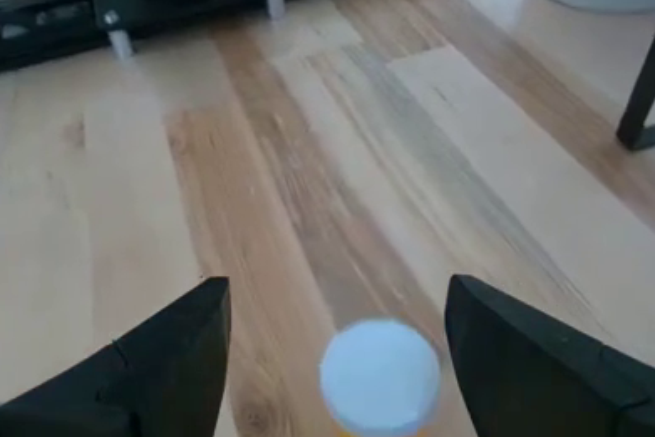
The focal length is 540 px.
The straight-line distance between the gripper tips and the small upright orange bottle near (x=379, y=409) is 3 cm.
